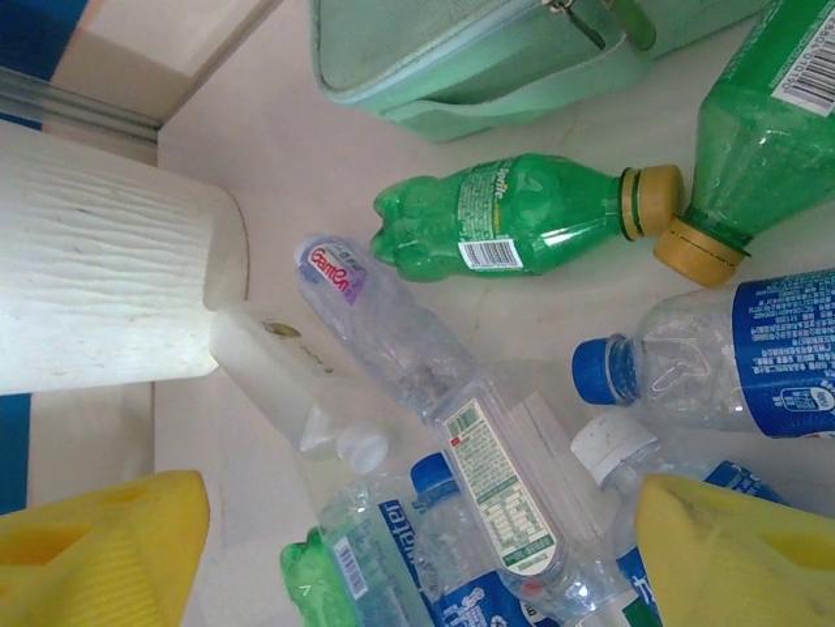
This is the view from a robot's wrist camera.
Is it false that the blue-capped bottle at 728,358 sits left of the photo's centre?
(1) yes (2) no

(1)

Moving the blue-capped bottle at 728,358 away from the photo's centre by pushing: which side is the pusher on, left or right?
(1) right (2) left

(2)

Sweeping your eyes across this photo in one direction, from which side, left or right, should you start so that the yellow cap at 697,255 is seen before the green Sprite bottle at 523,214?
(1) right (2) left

(1)

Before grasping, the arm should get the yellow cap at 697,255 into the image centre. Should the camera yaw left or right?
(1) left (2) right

(2)

